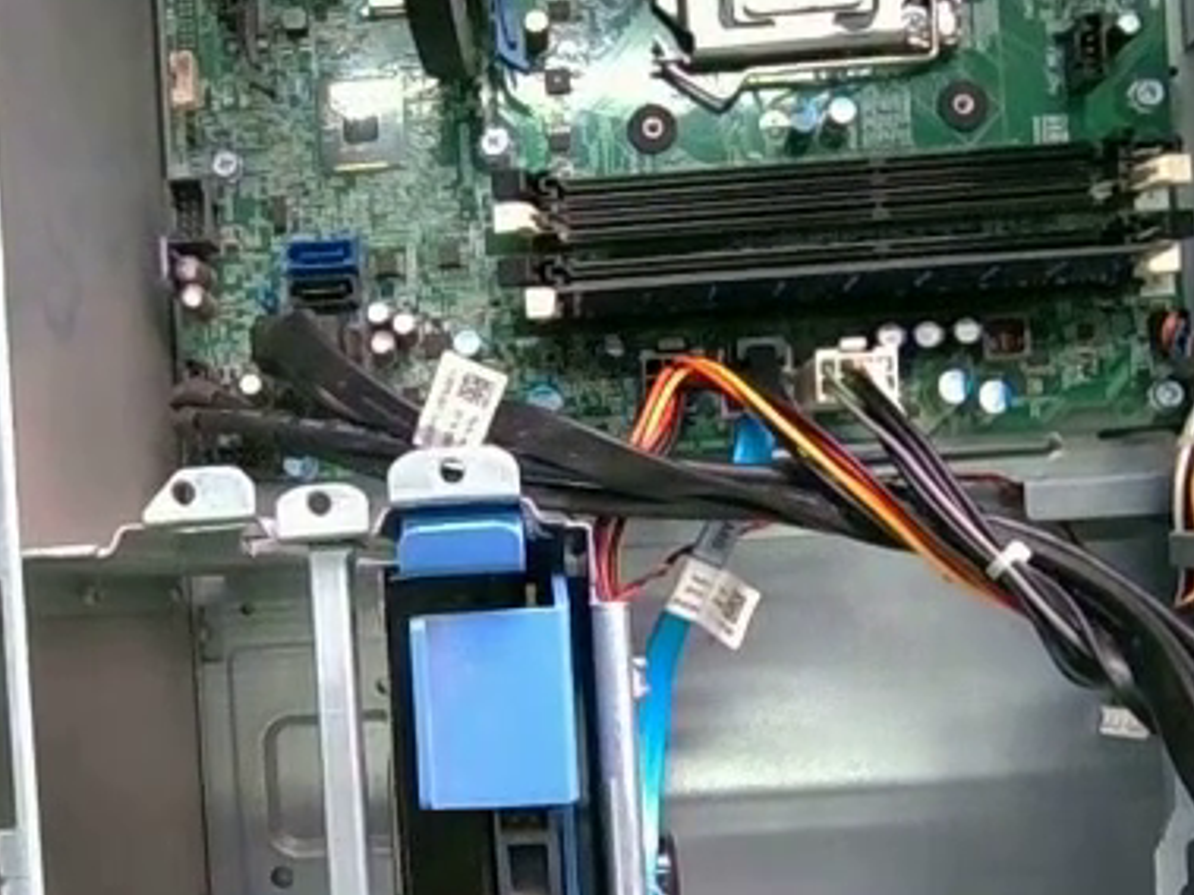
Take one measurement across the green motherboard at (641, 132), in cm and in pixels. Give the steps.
Real span ≈ 24.4 cm
Opposite edges: (168, 132), (1173, 132)
Span in pixels = 1173 - 168 = 1005 px
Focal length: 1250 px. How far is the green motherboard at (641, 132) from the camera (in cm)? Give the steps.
Distance from the camera = focal length * real span / span in pixels = 1250 * 24.4 / 1005 = 30.3 cm
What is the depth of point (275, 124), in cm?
30.7
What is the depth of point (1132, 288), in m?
0.298
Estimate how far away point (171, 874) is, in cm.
28.8
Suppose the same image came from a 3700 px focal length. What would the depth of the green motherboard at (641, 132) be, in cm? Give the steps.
Distance from the camera = focal length * real span / span in pixels = 3700 * 24.4 / 1005 = 89.8 cm
